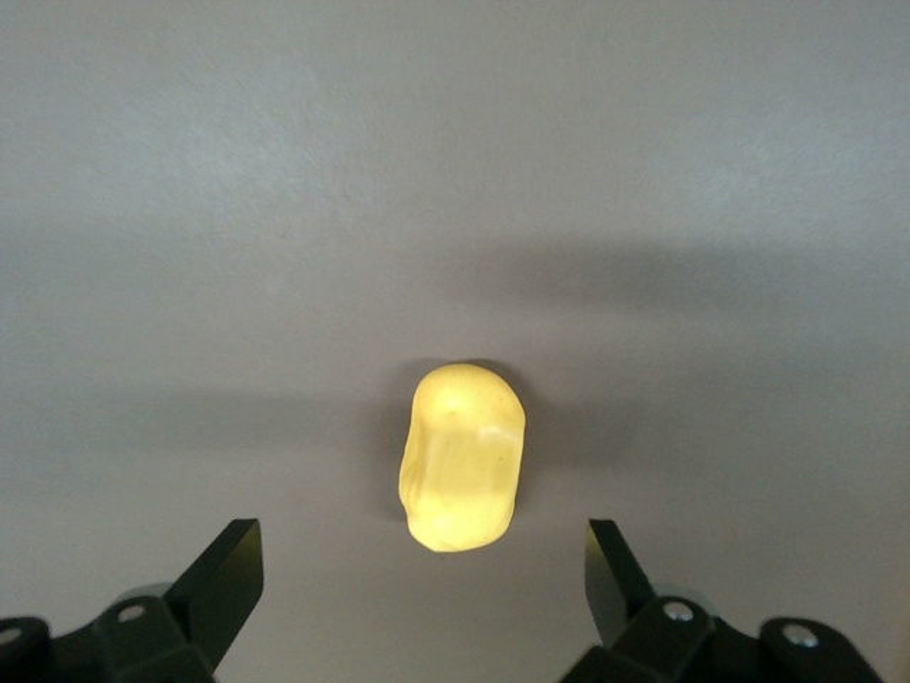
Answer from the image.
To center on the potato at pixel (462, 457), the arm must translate right.
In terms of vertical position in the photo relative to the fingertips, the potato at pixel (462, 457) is further up.
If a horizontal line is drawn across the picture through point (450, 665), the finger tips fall above it.
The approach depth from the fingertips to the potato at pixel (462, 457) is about 0.064 m.
